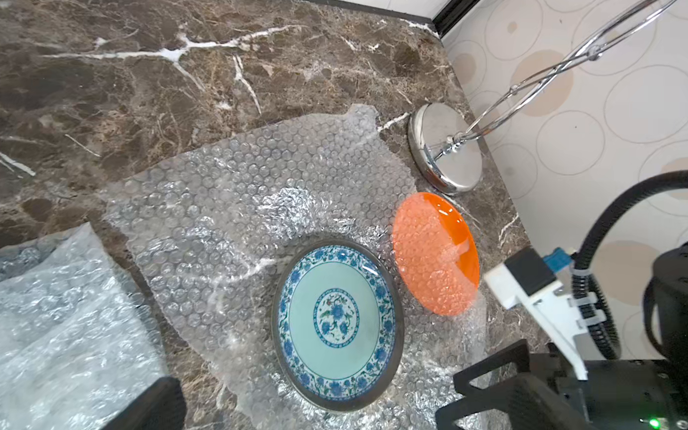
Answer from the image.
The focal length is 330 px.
the spot at (553, 303) camera depth: 26 cm
the spot at (91, 185) depth from viewpoint: 26 cm
distance the spot at (556, 371) to the spot at (195, 219): 30 cm
the spot at (619, 94) z-depth: 51 cm
camera depth of the spot at (556, 371): 23 cm
distance from camera to the spot at (82, 173): 26 cm
distance from the spot at (91, 185) to the spot at (137, 131): 6 cm
the spot at (137, 131) depth value: 29 cm
